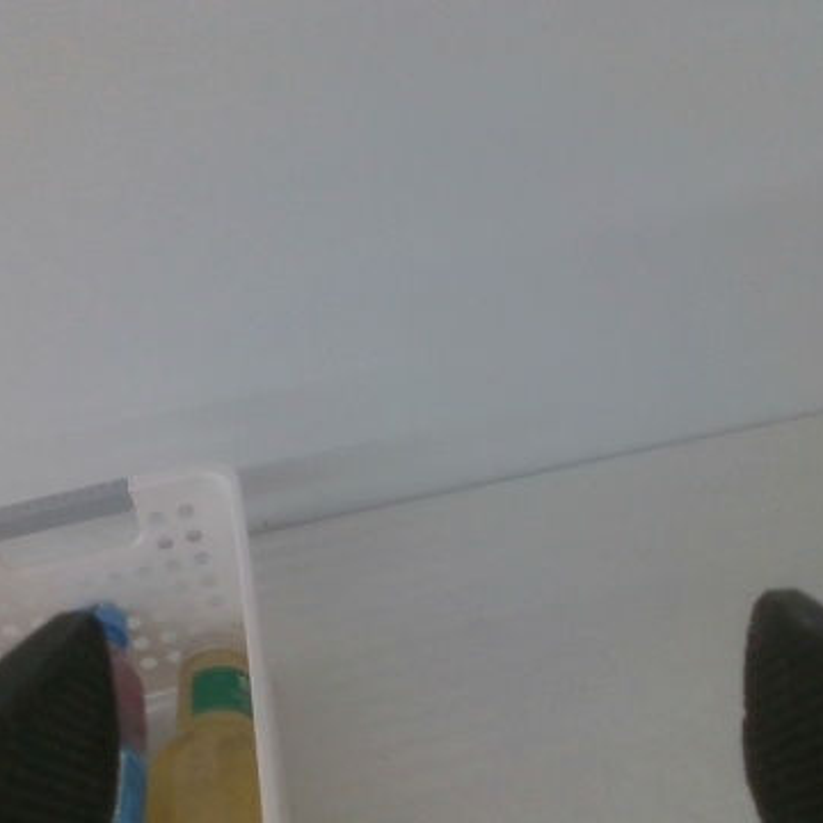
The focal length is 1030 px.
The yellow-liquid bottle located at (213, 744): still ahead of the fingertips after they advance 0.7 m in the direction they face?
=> no
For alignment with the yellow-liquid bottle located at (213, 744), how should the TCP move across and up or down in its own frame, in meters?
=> left by 0.09 m; down by 0.27 m
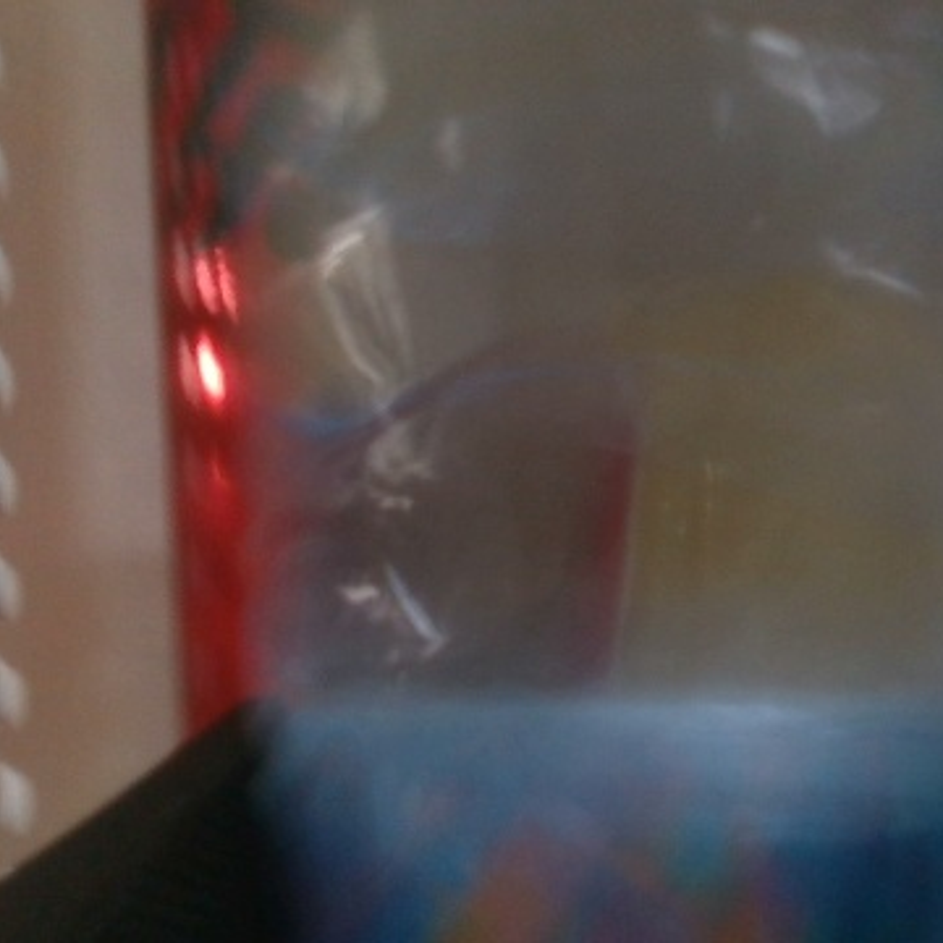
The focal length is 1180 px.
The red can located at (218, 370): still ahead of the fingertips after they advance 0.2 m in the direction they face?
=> no
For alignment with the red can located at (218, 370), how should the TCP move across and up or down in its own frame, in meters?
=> left by 0.08 m; up by 0.01 m
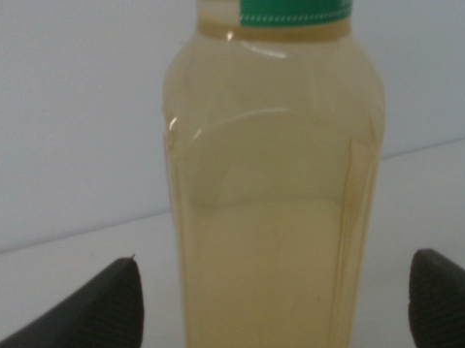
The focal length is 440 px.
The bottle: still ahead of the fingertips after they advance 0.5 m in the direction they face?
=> no
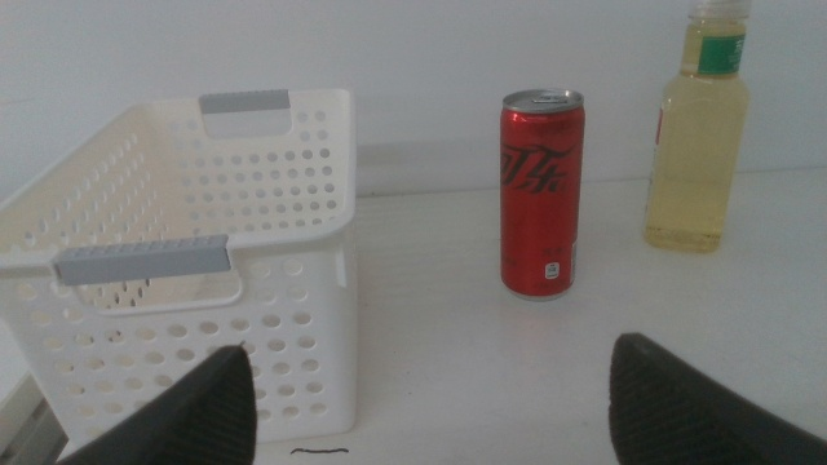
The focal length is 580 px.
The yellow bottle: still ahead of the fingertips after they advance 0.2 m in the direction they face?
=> yes
